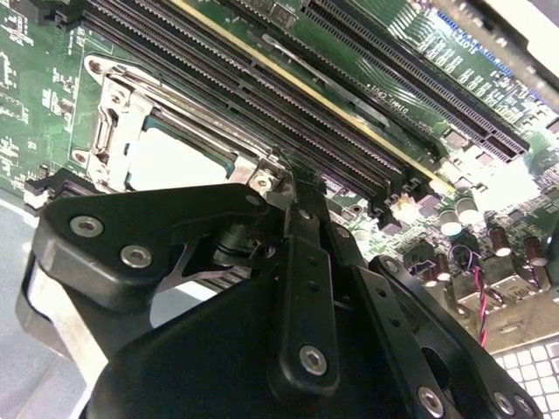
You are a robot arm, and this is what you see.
What's the depth of the spot at (x=374, y=56) in this frame in cm? Round it. Use a full sentence. Answer: The z-distance from the camera to the spot at (x=374, y=56) is 11 centimetres.
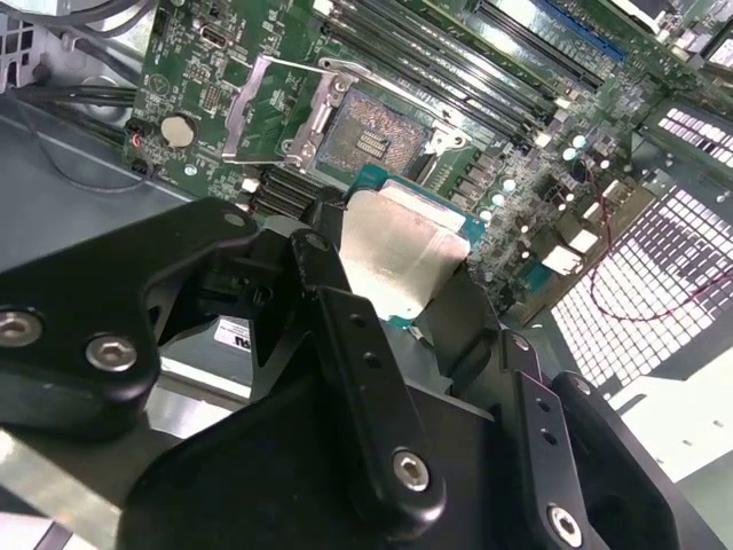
What's the depth of the spot at (x=540, y=17) in this frame in cm? Round it. Use a full sentence. Answer: The z-distance from the camera to the spot at (x=540, y=17) is 25 centimetres.
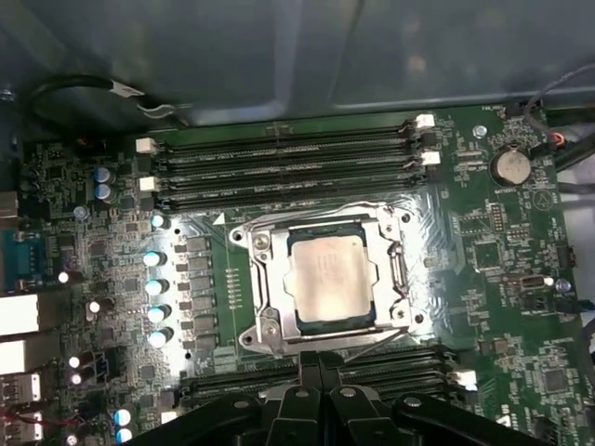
What's the depth of the spot at (x=53, y=289) in this frame in cm? Round it. Use a full sentence. Answer: The z-distance from the camera to the spot at (x=53, y=289) is 18 centimetres.
